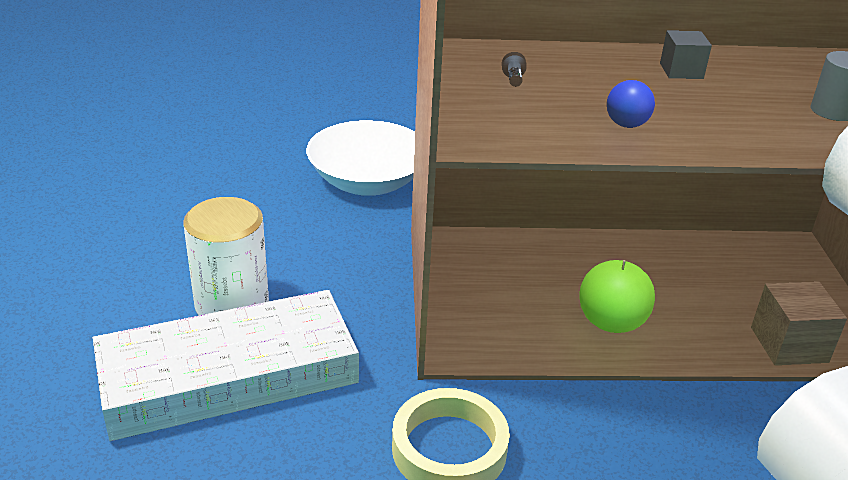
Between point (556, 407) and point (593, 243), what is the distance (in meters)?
0.263

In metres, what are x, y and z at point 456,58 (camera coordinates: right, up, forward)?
(0.031, 0.175, 0.875)

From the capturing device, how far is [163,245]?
1005 mm

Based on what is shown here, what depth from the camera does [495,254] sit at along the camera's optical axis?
1007mm

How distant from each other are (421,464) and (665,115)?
36.6 cm

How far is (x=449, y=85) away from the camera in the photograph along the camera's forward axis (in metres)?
0.826

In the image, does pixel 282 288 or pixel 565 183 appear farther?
pixel 565 183

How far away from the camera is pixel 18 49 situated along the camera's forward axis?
140.4 cm

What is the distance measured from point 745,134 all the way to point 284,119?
26.57 inches

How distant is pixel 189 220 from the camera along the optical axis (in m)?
0.854

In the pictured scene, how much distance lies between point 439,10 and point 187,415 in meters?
0.408

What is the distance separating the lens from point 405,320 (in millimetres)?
918

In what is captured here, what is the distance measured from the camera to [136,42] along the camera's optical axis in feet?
4.736

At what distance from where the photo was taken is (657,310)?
93.9cm

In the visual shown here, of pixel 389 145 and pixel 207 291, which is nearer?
pixel 207 291

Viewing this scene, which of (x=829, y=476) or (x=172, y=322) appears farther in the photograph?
(x=172, y=322)

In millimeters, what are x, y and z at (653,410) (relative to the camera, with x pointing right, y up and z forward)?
(210, -156, 830)
